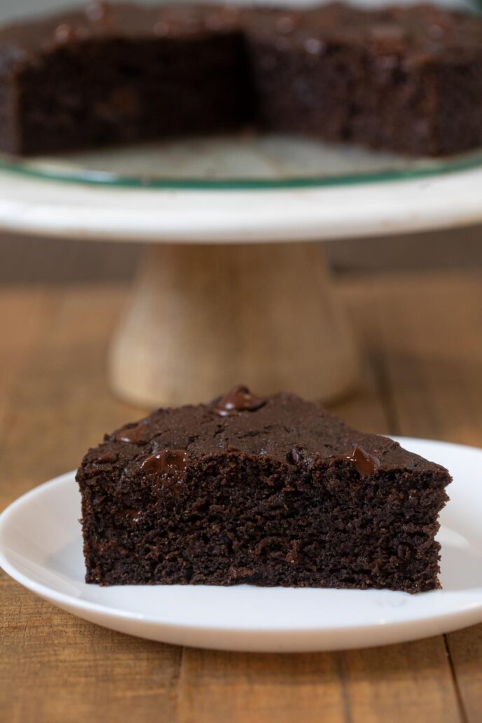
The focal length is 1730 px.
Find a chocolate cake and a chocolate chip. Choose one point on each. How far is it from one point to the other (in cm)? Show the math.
Chocolate cake: at (258, 499), depth ≈ 51.3 cm
Chocolate chip: at (167, 464), depth ≈ 51.0 cm
Difference across the image ≈ 2.9 cm
Depth difference = 51.3 - 51.0 = 0.3 cm
Straight-line distance = √(difference across the image² + depth difference²) = √(2.9² + 0.3²) = 2.9 cm
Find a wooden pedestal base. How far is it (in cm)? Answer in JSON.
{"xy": [231, 326], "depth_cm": 69.8}
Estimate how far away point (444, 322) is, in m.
0.80
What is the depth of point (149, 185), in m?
0.60
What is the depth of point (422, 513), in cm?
50.8
